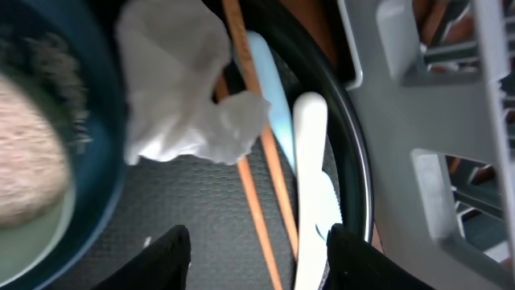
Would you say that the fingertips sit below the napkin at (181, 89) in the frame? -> yes
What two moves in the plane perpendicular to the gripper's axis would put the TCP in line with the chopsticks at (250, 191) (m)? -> left by 0.005, then down by 0.030
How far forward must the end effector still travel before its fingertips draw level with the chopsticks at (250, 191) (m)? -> 0.071
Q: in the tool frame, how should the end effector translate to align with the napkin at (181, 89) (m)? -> left by 0.037, then up by 0.041
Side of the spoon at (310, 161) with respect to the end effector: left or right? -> right
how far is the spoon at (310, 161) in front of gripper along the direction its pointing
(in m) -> 0.074
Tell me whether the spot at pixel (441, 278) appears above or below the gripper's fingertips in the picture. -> below
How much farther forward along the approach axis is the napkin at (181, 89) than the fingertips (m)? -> 0.054
